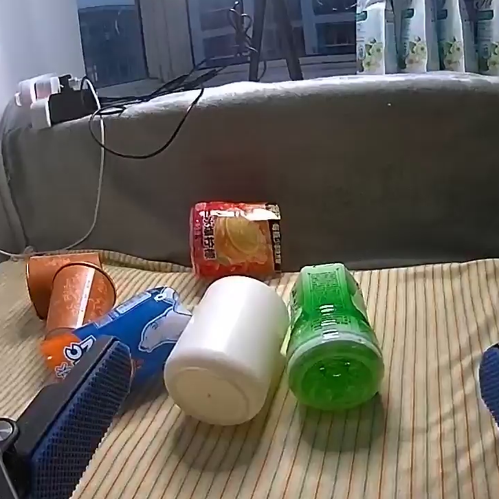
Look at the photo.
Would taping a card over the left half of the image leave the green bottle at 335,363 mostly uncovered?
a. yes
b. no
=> a.
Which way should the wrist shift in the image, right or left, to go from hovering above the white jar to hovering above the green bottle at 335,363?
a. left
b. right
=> b.
